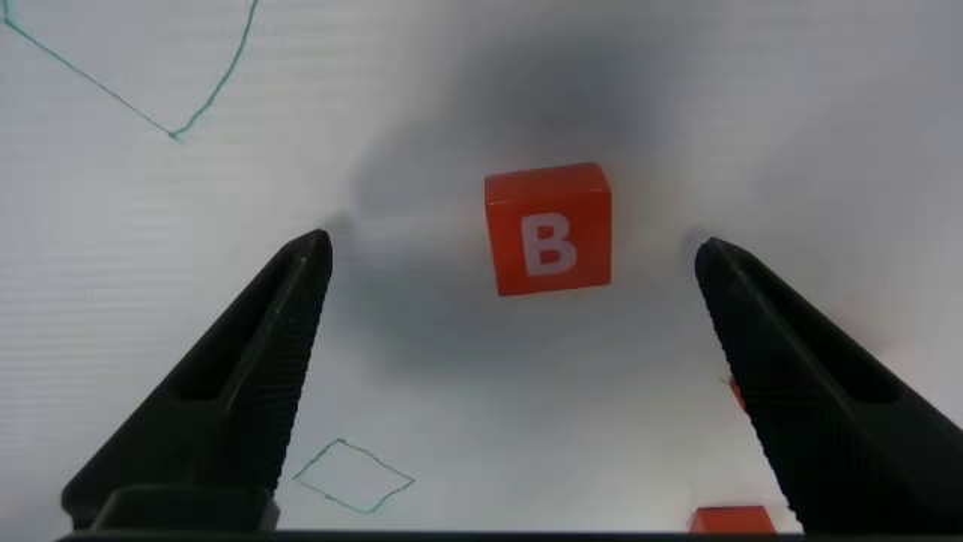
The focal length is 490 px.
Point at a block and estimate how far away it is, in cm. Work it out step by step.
Pixel: (546, 204)
Edge pixels: (489, 236), (610, 222)
Size in the image = √((610 − 489)² + (236 − 222)²) = 122 px
Actual size ≈ 2.9 cm
Depth = focal length × actual size / size in the image = 490 × 2.9 / 122 = 11.6 cm
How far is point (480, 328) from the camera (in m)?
0.16
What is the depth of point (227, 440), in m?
0.07
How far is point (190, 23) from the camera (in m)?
0.11
